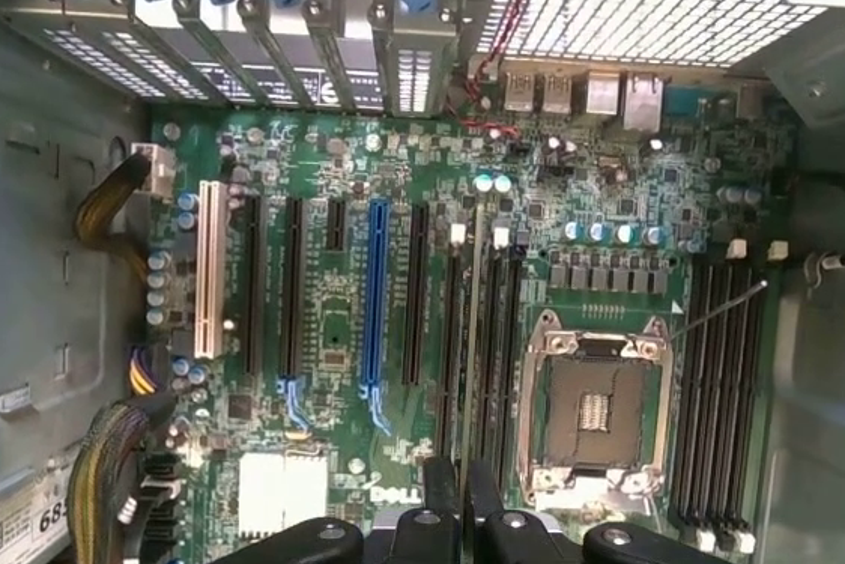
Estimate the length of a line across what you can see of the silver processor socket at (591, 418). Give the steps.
Real span ≈ 8.9 cm
Edges: (586, 504), (598, 332)
Apparent span = √((598 − 586)² + (504 − 332)²) = 172 px
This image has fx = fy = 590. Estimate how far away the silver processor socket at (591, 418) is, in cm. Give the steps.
Distance = focal length × real span ÷ apparent span = 590 × 8.9 ÷ 172 = 30.5 cm
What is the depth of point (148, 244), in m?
0.292
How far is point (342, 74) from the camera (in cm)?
23.6
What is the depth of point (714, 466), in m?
0.305
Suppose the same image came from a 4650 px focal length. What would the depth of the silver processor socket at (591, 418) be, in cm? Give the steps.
Distance = focal length × real span ÷ apparent span = 4650 × 8.9 ÷ 172 = 240.6 cm
